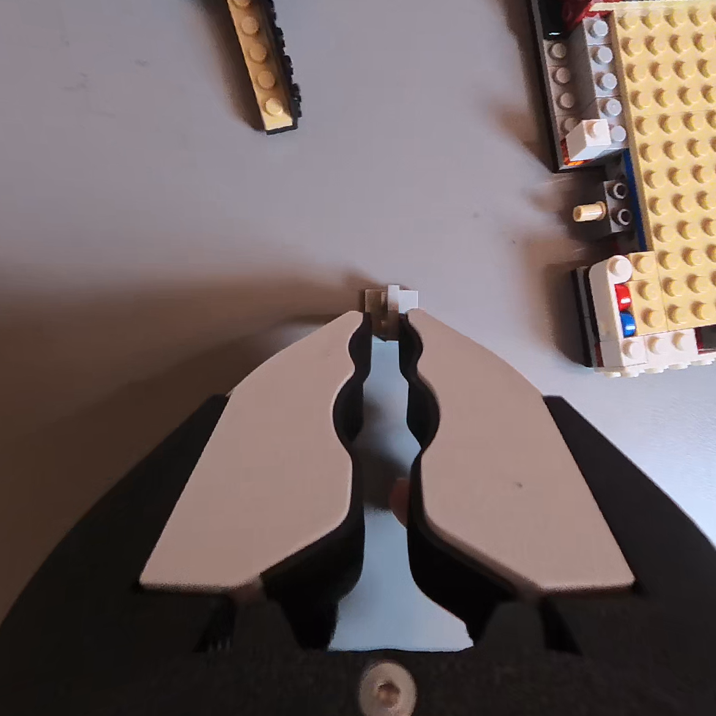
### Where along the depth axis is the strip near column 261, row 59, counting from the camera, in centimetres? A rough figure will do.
14 cm

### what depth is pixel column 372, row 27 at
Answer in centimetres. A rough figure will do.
15 cm

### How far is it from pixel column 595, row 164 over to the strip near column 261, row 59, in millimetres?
108 mm

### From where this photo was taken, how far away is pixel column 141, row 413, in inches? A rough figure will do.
6 in

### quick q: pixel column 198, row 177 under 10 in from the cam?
yes

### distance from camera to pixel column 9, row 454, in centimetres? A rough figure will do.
14 cm

